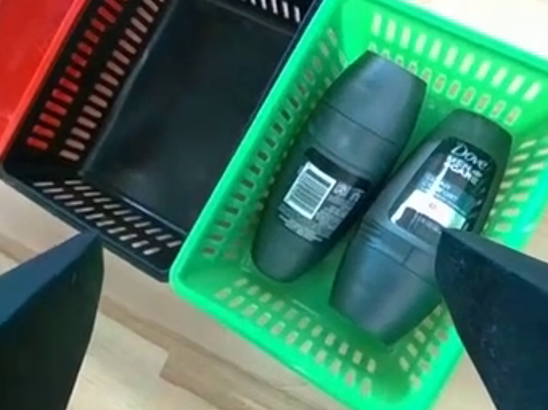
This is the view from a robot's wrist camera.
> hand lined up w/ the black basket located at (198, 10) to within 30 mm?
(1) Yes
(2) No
2
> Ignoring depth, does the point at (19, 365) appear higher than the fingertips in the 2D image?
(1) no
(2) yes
1
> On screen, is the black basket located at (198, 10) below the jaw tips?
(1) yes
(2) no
2
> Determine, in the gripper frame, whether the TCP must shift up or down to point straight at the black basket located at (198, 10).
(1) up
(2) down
1
